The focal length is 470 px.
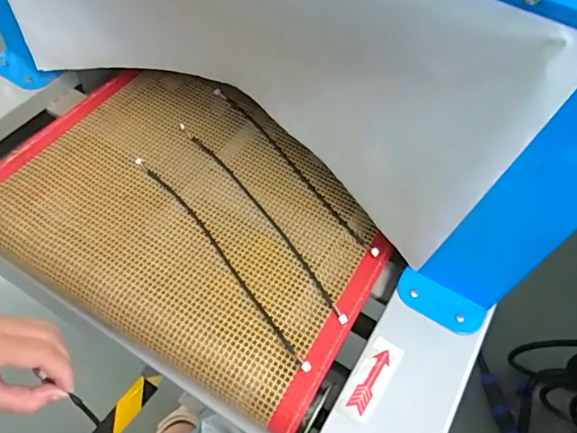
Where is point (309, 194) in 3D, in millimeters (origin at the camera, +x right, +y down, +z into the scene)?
(23, -24, 502)

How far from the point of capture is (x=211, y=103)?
0.565m

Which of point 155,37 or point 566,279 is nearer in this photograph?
point 155,37

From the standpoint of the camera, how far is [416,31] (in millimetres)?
281

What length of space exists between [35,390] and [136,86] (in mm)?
379

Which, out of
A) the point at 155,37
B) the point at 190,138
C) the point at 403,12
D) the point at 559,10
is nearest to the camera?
the point at 559,10

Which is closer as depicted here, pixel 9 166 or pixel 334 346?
pixel 334 346

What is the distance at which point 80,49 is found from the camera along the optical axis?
0.504 m

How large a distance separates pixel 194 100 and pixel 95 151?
0.130 meters

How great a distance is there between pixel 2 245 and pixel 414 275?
1.292 feet

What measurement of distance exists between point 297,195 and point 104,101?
0.262 metres

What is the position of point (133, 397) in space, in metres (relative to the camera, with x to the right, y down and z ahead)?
(-0.327, 0.381, 0.990)

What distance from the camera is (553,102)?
248mm

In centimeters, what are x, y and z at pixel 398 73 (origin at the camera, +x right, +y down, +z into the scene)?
(7.6, -9.9, 32.3)

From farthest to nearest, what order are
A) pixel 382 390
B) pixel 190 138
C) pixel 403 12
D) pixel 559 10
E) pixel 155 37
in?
1. pixel 190 138
2. pixel 155 37
3. pixel 382 390
4. pixel 403 12
5. pixel 559 10

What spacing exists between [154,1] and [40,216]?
238 millimetres

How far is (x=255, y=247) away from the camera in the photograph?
45.8cm

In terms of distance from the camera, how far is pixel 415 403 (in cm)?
37.0

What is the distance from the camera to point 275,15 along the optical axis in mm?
356

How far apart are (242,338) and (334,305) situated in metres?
0.087

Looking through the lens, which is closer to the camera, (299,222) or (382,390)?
(382,390)

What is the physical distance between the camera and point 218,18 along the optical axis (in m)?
0.413

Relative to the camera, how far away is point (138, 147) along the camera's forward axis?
1.697 ft
